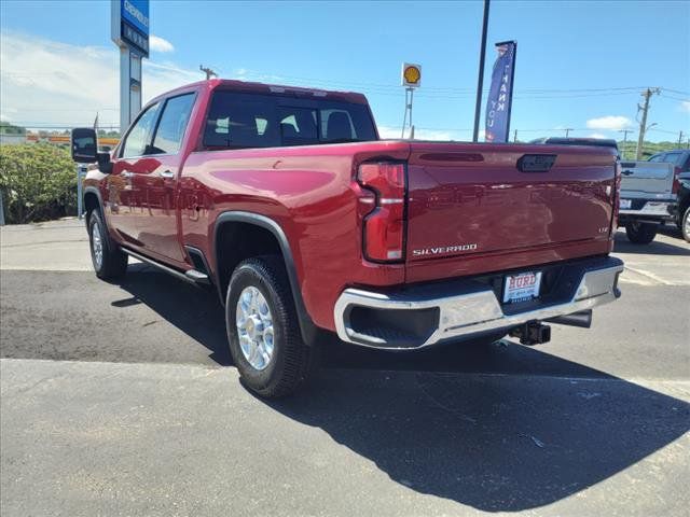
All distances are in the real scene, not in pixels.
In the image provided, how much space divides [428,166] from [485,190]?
379mm

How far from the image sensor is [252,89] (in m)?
4.50

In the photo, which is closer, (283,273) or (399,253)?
(399,253)

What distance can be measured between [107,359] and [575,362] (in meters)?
3.62

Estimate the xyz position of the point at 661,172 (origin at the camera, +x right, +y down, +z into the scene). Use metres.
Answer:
(5.59, -1.51, 9.68)

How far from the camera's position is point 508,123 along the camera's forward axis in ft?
38.9

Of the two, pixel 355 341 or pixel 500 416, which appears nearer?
pixel 355 341

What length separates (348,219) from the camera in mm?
2549

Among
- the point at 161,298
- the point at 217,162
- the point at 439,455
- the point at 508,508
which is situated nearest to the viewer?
the point at 508,508

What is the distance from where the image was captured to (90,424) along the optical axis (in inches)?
126

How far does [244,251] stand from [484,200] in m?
1.75

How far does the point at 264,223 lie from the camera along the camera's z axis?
3104 mm

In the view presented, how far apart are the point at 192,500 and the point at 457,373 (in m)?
2.12

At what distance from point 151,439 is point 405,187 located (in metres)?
1.97

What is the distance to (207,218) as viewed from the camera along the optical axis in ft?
12.2

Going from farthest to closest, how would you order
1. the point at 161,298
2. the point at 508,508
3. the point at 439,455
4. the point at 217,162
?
the point at 161,298 → the point at 217,162 → the point at 439,455 → the point at 508,508

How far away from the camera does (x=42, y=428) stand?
3.19 m

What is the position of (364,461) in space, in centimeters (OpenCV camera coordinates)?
(10, 105, 284)

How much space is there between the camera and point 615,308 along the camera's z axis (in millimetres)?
5812

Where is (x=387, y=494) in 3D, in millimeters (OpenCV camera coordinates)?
(198, 1102, 2553)

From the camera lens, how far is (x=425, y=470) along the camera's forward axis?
9.00ft

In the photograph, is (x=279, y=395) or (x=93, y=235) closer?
(x=279, y=395)

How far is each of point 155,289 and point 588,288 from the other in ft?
15.4
